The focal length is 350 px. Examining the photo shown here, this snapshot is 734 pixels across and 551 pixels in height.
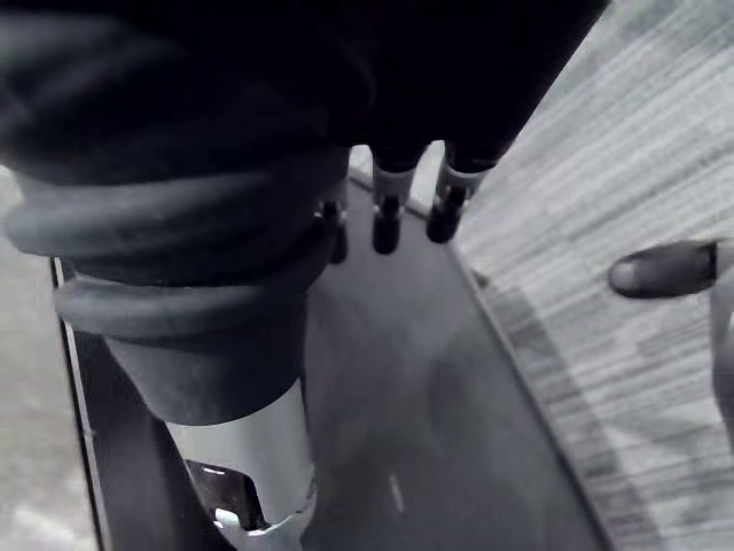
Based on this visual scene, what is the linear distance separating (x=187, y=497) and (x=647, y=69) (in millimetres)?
729

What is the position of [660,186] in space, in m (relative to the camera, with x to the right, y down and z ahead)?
(0.431, -0.146, 0.496)

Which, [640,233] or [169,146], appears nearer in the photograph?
[169,146]

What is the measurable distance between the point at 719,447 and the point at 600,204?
369 millimetres

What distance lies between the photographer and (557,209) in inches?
22.76

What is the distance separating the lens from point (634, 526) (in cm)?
51.3

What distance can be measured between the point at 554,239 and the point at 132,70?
652 millimetres

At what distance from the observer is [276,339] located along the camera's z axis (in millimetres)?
68

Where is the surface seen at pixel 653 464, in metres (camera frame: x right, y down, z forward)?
(0.427, 0.256, 0.499)

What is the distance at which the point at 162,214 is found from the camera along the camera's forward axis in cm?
4.6

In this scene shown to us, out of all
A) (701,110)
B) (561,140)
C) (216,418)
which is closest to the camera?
(216,418)

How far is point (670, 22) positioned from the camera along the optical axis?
48.2 centimetres

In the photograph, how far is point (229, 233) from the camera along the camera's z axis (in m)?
0.051

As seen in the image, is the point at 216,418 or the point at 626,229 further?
the point at 626,229

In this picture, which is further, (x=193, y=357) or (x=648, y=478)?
(x=648, y=478)

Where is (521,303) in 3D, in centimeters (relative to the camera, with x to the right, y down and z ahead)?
(28.8, 2.7, 61.8)

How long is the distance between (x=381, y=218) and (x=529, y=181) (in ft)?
1.808

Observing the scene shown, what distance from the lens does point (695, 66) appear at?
0.466 meters

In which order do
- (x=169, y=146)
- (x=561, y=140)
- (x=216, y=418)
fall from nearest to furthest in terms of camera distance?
1. (x=169, y=146)
2. (x=216, y=418)
3. (x=561, y=140)

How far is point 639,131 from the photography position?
510 millimetres

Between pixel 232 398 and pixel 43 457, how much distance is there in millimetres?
81

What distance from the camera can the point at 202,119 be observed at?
0.139ft

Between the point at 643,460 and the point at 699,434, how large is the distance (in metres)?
0.081
